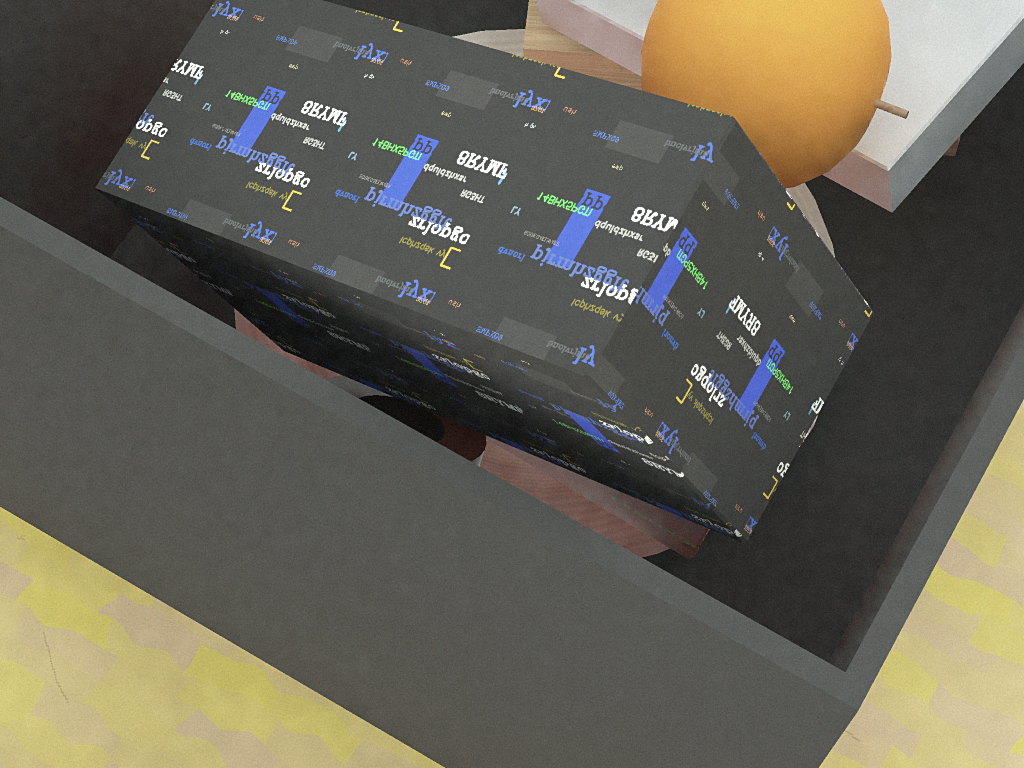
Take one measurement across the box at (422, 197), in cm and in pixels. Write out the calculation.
True span ≈ 19.8 cm
Endpoints: (159, 87), (840, 372)
Span in the image = sqrt((840 - 159)^2 + (372 - 87)^2) = 738 px
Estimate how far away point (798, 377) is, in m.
0.597
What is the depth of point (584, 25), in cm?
78.8
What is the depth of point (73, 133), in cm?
74.6
